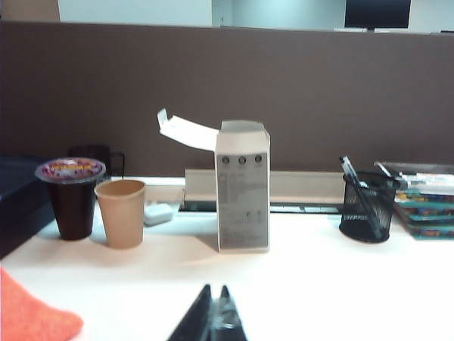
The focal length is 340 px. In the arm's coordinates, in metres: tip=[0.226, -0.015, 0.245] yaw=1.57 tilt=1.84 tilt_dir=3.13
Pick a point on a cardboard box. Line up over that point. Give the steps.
Cardboard box: pixel (242, 185)
Going straight down, the gripper lands: below the image
Error right in the image ≈ -0.002 m
Error up in the image ≈ 0.389 m
Image right, in the arm's axes = (cos(yaw), sin(yaw)) = (cos(1.57), sin(1.57)) = (0.001, 1.000)
Image up, in the arm's axes = (-sin(yaw), cos(yaw)) = (-1.000, 0.001)
Move = error right × image right + error up × image up = -0.002 × (0.001, 1.000) + 0.389 × (-1.000, 0.001) = (-0.389, -0.002) m
New position = tip + move = (0.226, -0.015) + (-0.389, -0.002) = (-0.163, -0.017) m
Distance to move = √((-0.389)² + (-0.002)²) = 0.389 m
Lined up before the move (within 0.02 m)? 0.389 ≥ 0.02, so no
